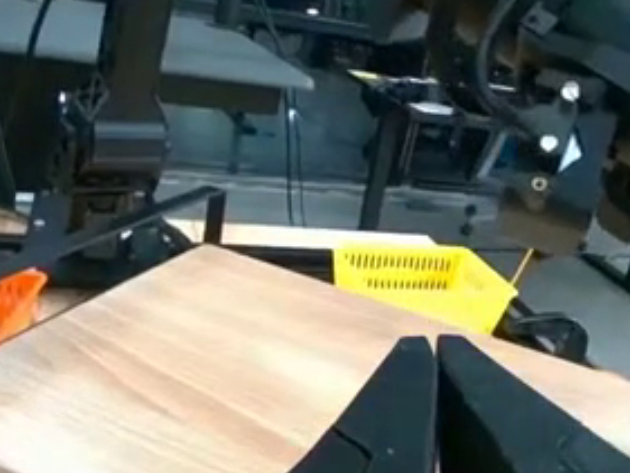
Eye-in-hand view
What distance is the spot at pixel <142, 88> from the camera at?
around 0.589 m
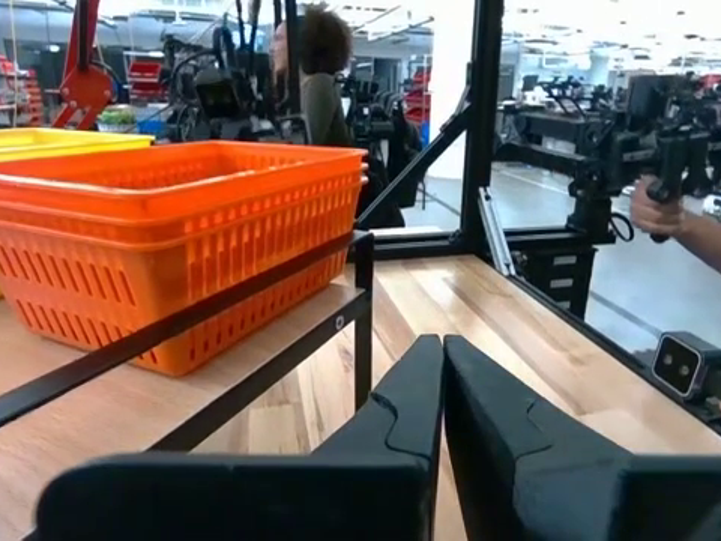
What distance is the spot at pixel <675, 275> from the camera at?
around 3.167 m
